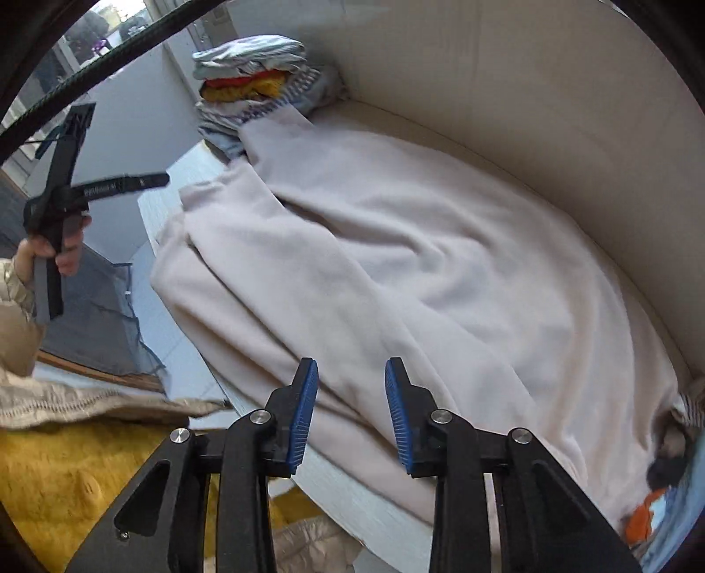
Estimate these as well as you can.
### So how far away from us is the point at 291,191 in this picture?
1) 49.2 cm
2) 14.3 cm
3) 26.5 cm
3

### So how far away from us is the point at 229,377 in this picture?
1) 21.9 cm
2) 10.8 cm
1

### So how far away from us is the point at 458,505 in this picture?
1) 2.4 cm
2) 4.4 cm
2

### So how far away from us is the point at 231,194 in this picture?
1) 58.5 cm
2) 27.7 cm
2

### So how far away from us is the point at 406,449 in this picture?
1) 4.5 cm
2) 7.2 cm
2

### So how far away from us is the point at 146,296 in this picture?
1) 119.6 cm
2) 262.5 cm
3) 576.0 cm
1

